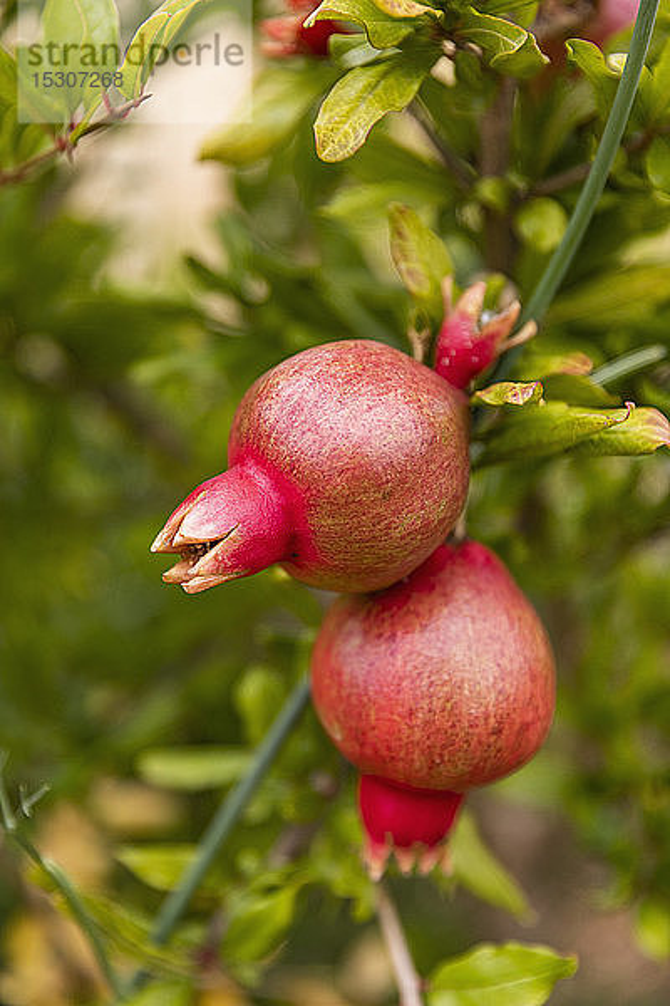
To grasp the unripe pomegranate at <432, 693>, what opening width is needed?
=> approx. 0.053 m
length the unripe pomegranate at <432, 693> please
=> approx. 0.075 m
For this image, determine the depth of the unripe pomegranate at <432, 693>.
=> approx. 0.344 m
